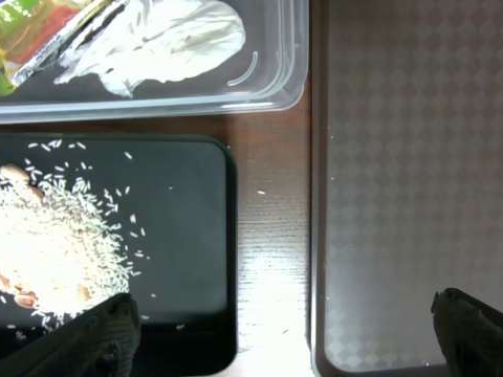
Quick one: lateral offset from the jaws to the green-and-orange wrapper @ 24,42 in millimeters? Digits only. Positive means right. -> -156
Quick sanity check: is the black tray @ 187,230 closer than 90 mm to the end effector tips? (yes/no) -> no
From what the wrist cam shows, up or down to be dead-on the green-and-orange wrapper @ 24,42? -> up
